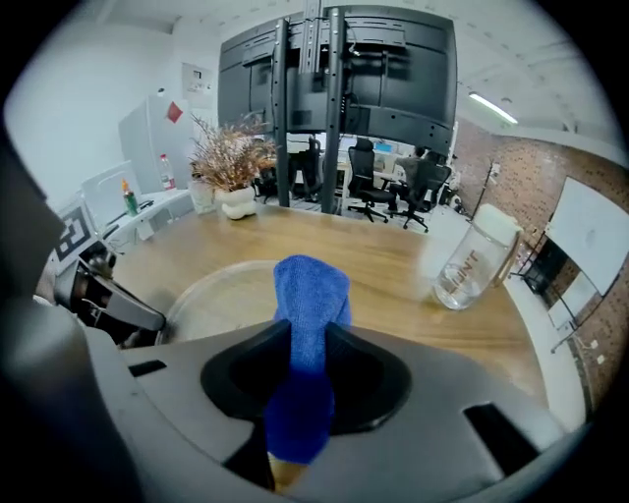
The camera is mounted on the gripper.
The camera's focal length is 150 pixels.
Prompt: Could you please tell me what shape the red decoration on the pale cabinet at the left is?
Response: A diamond

Prompt: the wooden table at 393,260 vs the spot at 302,154, which is further away
Response: the spot at 302,154

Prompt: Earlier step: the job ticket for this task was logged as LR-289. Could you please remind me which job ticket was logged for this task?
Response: LR-289

Prompt: Find the distance between the spot at 266,198 and the camera. (Unit: mm)
Response: 2594mm

Prompt: Along the viewing direction, how far away is the spot at 367,129? (Unit: mm)
Response: 445mm

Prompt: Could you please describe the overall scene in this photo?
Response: A gripper is holding a blue cloth above a wooden table in an office-like room. A clear pitcher and a white vase of dried flowers stand on the table. Behind it are the backs of large screens on a stand, some black office chairs and a brick wall.

Prompt: If I drew a straight line from the spot at 197,327 to the wooden table at 393,260, how long would it be? (Unit: mm)
Response: 348mm

